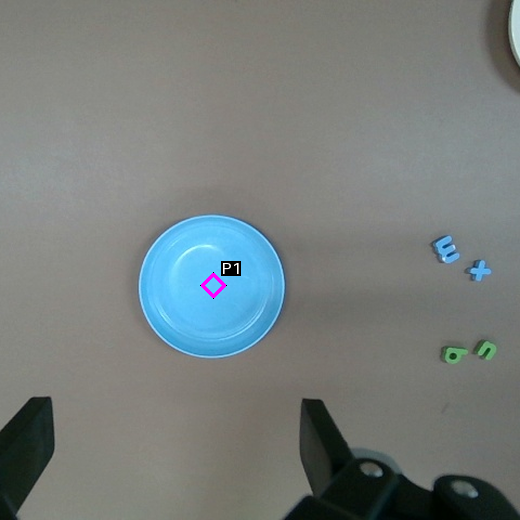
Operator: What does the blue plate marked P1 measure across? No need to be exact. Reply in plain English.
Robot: My estimate is 8 inches.
